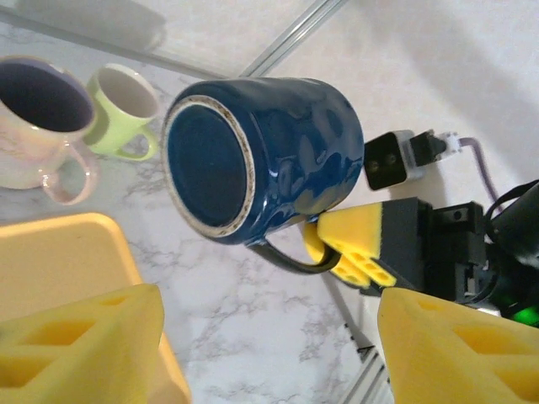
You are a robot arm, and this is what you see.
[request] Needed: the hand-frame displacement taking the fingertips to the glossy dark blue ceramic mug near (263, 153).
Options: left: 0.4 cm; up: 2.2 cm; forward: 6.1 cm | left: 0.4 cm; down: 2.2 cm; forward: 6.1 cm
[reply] left: 0.4 cm; up: 2.2 cm; forward: 6.1 cm
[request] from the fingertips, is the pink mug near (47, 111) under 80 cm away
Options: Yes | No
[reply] Yes
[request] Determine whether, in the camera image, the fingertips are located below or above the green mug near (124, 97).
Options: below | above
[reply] below
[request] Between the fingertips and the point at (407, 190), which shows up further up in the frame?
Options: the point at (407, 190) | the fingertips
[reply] the point at (407, 190)
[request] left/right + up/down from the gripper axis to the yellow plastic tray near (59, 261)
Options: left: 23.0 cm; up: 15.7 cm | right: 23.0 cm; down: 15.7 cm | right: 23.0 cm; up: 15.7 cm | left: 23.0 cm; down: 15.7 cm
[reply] left: 23.0 cm; down: 15.7 cm
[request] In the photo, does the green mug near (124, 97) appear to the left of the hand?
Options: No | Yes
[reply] Yes
